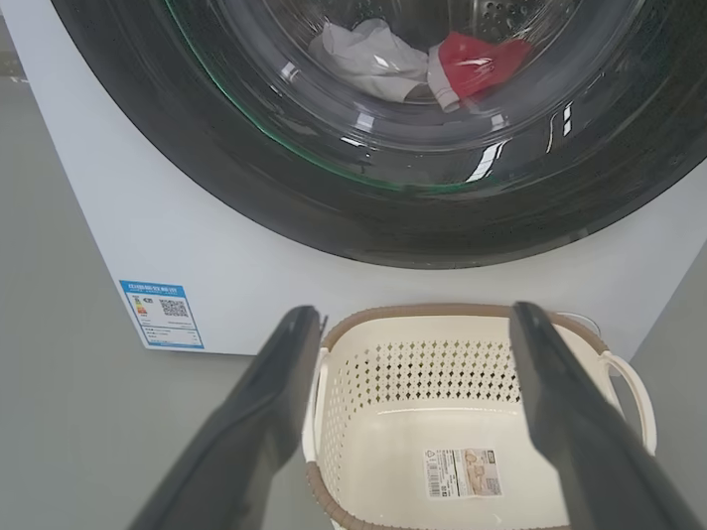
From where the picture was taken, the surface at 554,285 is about 0.495 m away.
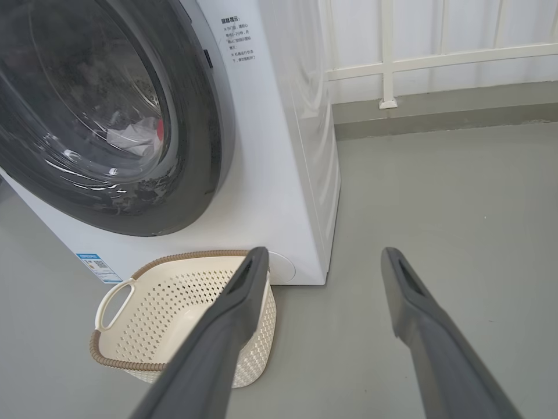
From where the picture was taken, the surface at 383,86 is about 1.266 m away.
